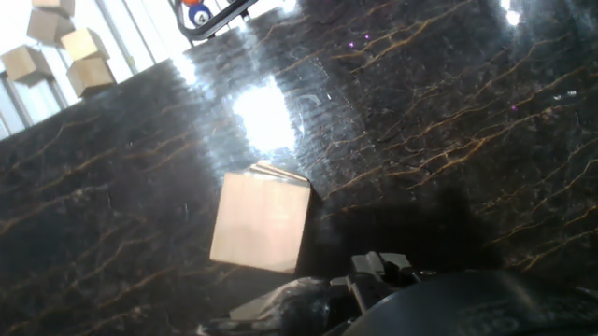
**Estimate the camera's range to the point at x=67, y=285. Roughly is fine. Reply in plain English.**
I'd say 47 centimetres.

**What depth would a depth sensor at the camera report for the point at x=505, y=80? Roughly is fine. Reply in plain English.**
That's 48 centimetres.

**What's the camera depth reading for the point at x=494, y=70? Roughly is fine. Reply in plain English.**
I'd estimate 48 centimetres.

**How far away from the viewer does the point at x=110, y=200 sit? Roughly is fine. Reply in plain English.**
About 47 centimetres.

